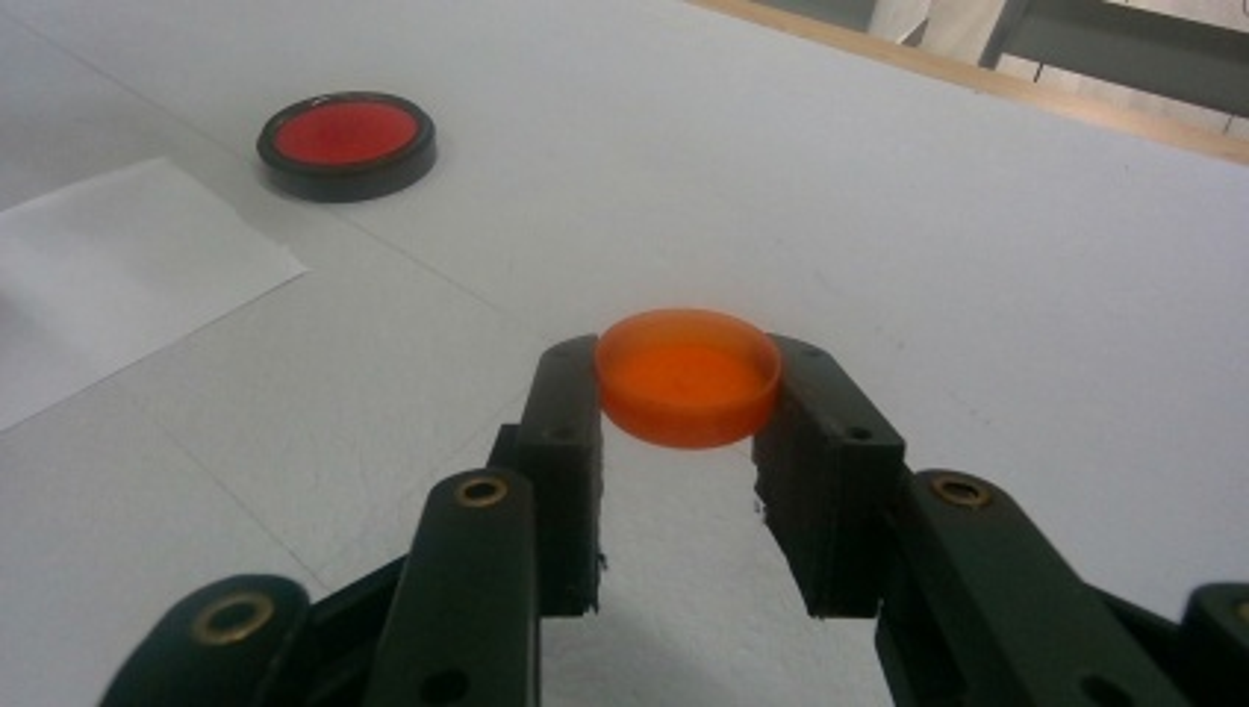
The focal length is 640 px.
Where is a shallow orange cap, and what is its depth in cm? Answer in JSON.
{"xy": [687, 363], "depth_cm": 10.0}
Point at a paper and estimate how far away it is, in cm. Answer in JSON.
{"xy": [136, 257], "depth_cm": 21.8}
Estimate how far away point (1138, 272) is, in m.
0.244
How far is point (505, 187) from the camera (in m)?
0.260
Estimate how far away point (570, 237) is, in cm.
23.9
